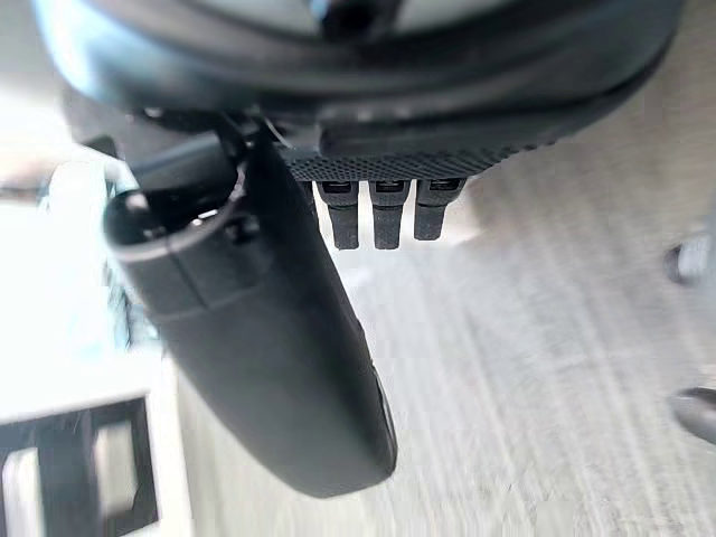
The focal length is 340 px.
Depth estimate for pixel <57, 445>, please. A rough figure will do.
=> 107 centimetres.
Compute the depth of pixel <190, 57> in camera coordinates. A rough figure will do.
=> 4 centimetres.
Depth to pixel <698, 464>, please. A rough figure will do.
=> 44 centimetres.
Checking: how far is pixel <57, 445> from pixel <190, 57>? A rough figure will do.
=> 152 centimetres.
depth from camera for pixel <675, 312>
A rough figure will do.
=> 46 centimetres.
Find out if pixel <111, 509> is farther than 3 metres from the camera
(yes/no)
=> No.
